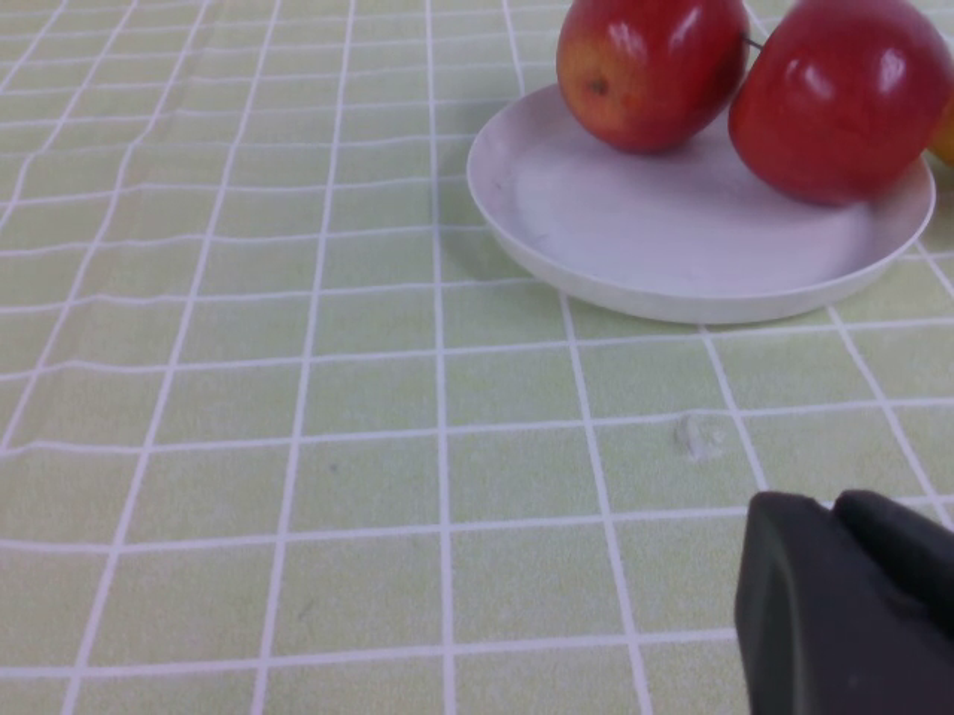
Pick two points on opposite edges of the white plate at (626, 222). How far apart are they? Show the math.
Real span ≈ 16.9 cm
Edges: (467, 181), (909, 246)
Span in the image = sqrt((909 - 467)^2 + (246 - 181)^2) = 447 px
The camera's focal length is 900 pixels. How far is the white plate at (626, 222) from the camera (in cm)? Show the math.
Distance from the camera = focal length * real span / span in the image = 900 * 16.9 / 447 = 34.0 cm
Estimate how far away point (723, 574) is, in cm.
24.9
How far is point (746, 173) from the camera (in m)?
0.397
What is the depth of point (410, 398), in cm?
30.8
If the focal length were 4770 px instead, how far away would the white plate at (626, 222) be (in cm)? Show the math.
Distance from the camera = focal length * real span / span in the image = 4770 * 16.9 / 447 = 180.3 cm
